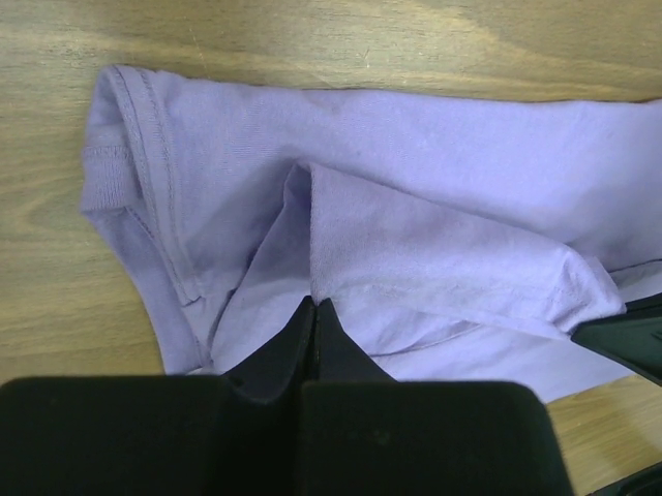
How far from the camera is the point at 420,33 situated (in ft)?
0.531

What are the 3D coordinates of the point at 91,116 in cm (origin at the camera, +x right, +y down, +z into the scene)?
(-7.9, -4.5, 13.1)

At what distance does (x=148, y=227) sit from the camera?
15.3cm

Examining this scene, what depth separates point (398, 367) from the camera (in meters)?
0.232

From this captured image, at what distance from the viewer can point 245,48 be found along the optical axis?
0.465ft

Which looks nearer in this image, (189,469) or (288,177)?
(189,469)

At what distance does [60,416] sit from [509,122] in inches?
8.04

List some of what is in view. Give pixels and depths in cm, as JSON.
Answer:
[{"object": "purple cloth", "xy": [341, 238], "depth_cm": 16.5}]

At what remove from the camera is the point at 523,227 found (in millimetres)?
225

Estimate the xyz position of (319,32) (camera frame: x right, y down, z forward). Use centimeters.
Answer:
(-0.5, -8.1, 14.8)

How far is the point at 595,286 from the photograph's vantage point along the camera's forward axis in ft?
0.701

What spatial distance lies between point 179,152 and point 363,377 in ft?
0.339

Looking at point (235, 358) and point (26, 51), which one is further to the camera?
point (235, 358)

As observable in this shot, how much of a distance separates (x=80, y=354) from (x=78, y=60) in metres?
0.115

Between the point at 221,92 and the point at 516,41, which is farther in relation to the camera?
the point at 516,41

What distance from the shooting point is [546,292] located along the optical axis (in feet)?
0.716

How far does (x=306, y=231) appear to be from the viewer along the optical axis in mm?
172

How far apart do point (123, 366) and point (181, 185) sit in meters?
0.091
